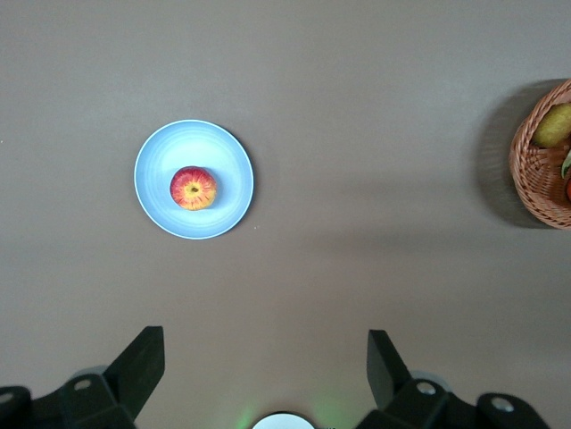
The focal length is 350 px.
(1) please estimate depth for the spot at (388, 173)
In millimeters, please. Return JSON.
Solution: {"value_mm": 598}
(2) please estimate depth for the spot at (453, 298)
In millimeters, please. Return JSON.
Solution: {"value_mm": 648}
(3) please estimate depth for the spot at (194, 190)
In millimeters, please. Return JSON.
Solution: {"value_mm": 542}
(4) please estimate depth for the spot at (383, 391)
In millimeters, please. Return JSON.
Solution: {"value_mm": 125}
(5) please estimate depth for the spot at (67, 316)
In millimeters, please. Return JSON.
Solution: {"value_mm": 653}
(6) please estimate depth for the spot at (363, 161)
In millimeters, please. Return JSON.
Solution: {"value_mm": 593}
